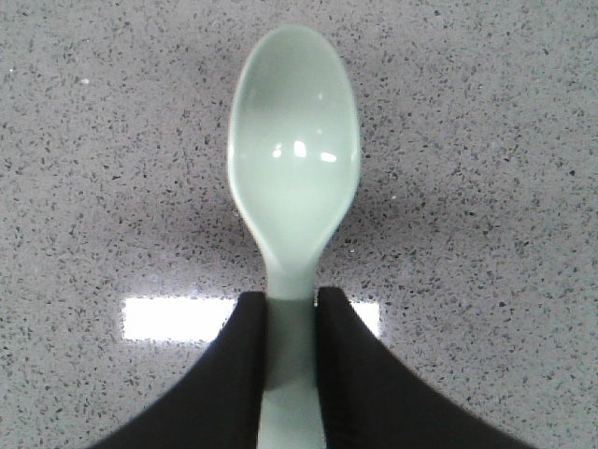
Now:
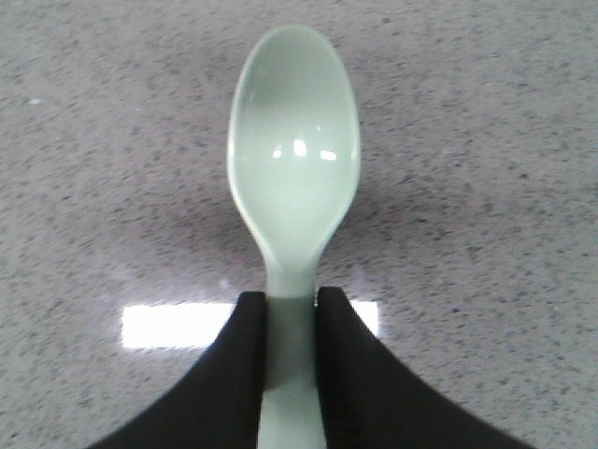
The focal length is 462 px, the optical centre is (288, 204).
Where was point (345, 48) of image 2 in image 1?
[398, 40]
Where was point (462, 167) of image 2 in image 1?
[511, 163]
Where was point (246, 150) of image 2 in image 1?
moved
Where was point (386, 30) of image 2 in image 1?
[440, 24]
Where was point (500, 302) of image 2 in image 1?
[542, 298]
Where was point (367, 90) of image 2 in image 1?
[419, 83]
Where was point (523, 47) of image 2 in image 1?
[574, 47]
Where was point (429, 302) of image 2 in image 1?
[472, 295]
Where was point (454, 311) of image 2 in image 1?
[497, 305]
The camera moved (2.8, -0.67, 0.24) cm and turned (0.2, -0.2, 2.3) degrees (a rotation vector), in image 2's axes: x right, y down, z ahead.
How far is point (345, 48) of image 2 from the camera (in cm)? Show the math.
Match in image 1: (398, 40)
Lens distortion: small
Corrected for the turn = (398, 40) rotated by (-0.2, 0.2, -2.3) degrees = (393, 37)
Shift in x = 393 - 345 = 48 px
Pixels from centre = 393 - 288 = 105 px
Depth = (focal length · move right - pixels from centre · move ahead) / shift = (462 · 2.8 - 105 · 0.24) / 48 = (1293.6 - 25.2) / 48 = 1268.4 / 48 = 26.4 cm
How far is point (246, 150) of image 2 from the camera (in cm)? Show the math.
Match in image 1: it moved, so can't triangulate
Depth by eye ≈ 11.9 cm
